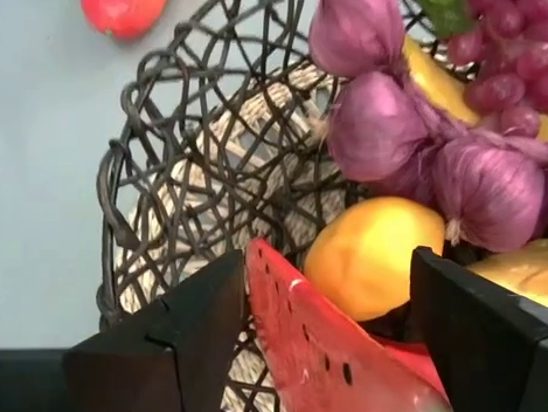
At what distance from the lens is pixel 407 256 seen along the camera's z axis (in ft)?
0.544

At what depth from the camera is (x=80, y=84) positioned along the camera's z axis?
322 millimetres

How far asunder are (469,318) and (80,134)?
1.029 ft

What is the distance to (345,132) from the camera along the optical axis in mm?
168

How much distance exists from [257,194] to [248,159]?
0.029 m

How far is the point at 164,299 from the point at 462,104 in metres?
0.190

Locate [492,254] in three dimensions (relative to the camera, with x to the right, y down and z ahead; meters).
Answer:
(0.102, 0.022, 0.169)

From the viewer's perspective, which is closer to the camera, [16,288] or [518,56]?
[518,56]

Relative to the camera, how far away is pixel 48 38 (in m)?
0.341

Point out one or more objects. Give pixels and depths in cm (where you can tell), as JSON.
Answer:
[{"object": "watermelon slice", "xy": [330, 347]}, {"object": "string", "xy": [477, 172]}, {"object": "orange", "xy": [372, 256], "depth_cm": 16.8}]

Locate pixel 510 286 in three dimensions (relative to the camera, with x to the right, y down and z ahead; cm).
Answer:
(10.2, 3.5, 15.7)

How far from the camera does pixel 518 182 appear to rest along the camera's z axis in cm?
14.7

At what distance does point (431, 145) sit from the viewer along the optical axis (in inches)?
6.88

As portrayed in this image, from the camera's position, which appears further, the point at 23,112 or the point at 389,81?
the point at 23,112

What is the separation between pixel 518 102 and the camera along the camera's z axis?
177 millimetres

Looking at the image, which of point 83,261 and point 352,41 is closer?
point 352,41

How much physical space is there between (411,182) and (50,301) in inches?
9.98

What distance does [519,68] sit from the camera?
0.174m
